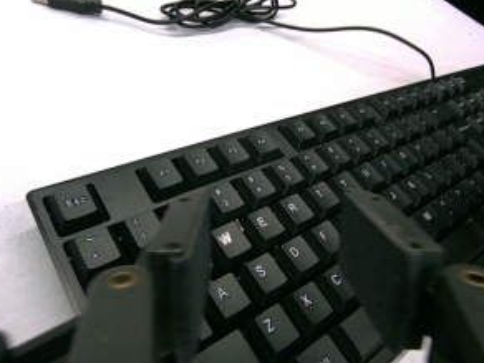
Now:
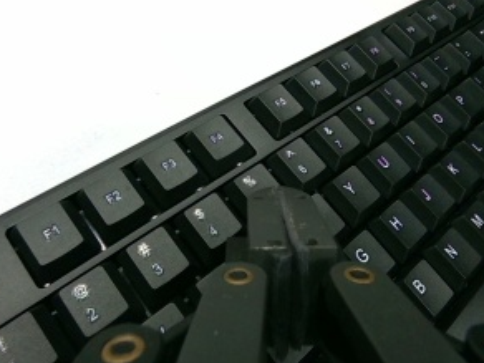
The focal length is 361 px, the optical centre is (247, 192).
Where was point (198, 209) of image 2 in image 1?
[250, 177]
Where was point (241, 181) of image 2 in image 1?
[276, 167]
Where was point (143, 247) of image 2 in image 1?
[217, 190]
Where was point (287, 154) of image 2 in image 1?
[305, 158]
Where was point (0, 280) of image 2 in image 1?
[132, 194]
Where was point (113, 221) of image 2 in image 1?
[200, 174]
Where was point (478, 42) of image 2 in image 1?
[431, 117]
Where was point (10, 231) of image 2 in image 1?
[138, 170]
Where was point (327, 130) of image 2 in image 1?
[330, 149]
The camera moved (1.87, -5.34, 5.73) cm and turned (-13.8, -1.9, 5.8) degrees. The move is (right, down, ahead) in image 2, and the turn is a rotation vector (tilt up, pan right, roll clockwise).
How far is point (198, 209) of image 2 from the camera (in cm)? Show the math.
In image 1: (250, 177)
Lens distortion: small
Corrected for the turn = (250, 177) rotated by (13.8, 1.9, -5.8) degrees = (256, 86)
Shift in y = 86 - 209 = -123 px
Pixels from centre = 86 - 192 = -106 px
Depth = (focal length · move down - pixels from centre · move ahead) / shift = (361 · (-5.34) - (-106) · 5.73) / (-123) = (-1927.74 - (-607.38)) / (-123) = -1320.36 / (-123) = 10.7 cm
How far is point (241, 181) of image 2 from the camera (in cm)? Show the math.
In image 1: (276, 167)
Lens distortion: small
Corrected for the turn = (276, 167) rotated by (13.8, 1.9, -5.8) degrees = (282, 73)
Shift in y = 73 - 181 = -108 px
Pixels from centre = 73 - 192 = -119 px
Depth = (focal length · move down - pixels from centre · move ahead) / shift = (361 · (-5.34) - (-119) · 5.73) / (-108) = (-1927.74 - (-681.87)) / (-108) = -1245.87 / (-108) = 11.5 cm
